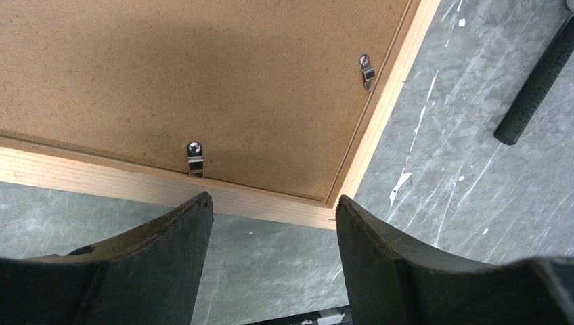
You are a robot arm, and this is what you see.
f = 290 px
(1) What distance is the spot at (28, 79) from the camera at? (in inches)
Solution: 5
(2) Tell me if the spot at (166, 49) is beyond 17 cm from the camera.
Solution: no
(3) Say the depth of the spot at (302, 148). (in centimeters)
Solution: 18
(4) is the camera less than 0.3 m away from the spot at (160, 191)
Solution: yes
